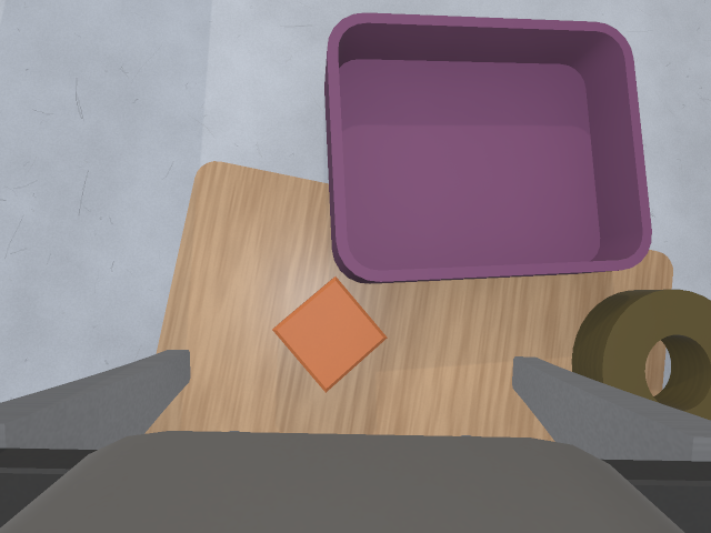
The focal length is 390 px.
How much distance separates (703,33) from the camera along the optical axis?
20.5 cm

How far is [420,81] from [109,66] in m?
0.14

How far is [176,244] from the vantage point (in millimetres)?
165

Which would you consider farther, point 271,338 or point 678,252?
point 678,252

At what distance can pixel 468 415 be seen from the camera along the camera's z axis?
0.17m

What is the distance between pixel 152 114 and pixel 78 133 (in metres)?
0.03

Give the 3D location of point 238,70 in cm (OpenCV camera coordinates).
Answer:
(-5.3, -8.8, 17.4)

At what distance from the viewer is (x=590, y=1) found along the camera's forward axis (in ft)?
0.65

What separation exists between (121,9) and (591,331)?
9.94 inches

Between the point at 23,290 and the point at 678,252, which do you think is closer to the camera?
the point at 23,290

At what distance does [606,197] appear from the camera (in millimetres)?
178

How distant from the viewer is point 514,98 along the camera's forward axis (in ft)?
0.60

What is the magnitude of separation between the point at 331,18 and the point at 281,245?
11.0cm

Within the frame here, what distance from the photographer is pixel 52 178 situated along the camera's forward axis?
16.1cm

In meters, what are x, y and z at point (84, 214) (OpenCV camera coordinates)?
(-0.113, -0.022, 0.161)

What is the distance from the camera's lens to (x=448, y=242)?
17.4cm
